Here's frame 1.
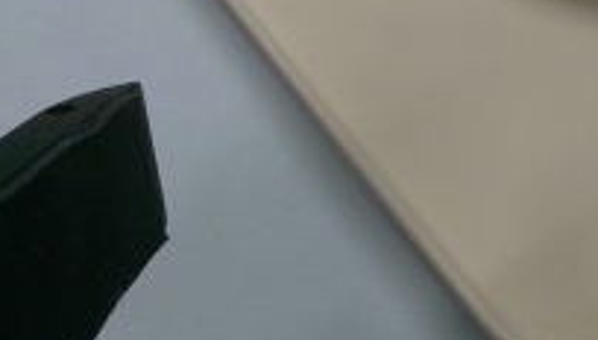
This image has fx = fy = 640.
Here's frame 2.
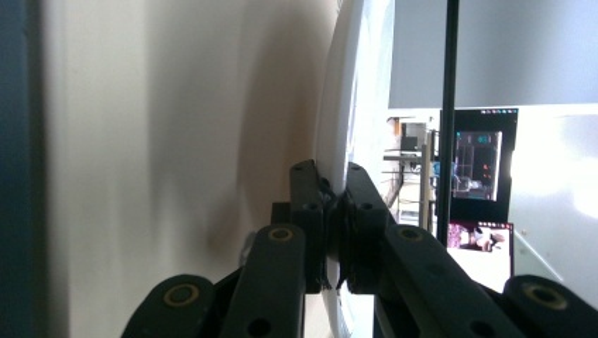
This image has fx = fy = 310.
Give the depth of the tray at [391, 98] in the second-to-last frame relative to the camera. around 19.8 cm
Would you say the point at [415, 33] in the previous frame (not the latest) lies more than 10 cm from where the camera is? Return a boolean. true
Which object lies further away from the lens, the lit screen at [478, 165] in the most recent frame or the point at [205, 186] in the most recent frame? the lit screen at [478, 165] in the most recent frame
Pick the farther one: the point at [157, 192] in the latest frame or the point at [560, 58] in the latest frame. the point at [560, 58] in the latest frame
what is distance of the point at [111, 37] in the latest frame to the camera around 7.4 cm
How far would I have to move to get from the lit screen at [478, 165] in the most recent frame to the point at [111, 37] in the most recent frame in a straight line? around 193.3 cm
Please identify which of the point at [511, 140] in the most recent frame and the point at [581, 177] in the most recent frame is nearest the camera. the point at [511, 140] in the most recent frame
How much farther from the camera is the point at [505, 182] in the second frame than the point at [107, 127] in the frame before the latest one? 157.0 cm
